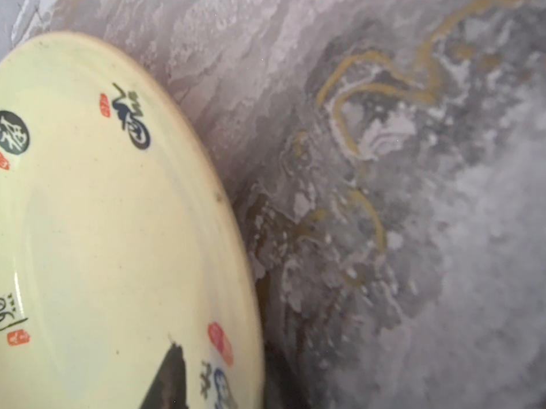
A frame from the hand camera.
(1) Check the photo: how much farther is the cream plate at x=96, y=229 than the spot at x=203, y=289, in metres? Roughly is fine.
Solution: 0.02 meters
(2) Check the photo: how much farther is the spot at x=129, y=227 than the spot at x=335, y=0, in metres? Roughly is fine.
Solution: 0.04 meters
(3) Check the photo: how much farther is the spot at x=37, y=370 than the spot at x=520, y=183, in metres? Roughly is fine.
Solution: 0.08 meters
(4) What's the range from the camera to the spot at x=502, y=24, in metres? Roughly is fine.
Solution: 0.07 meters
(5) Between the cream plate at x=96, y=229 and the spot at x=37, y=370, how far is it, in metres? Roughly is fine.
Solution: 0.07 meters
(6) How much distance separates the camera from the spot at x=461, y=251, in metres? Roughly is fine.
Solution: 0.08 meters
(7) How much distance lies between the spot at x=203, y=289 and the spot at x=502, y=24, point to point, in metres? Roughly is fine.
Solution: 0.08 meters
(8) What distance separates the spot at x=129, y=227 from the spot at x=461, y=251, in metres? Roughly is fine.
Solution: 0.09 meters
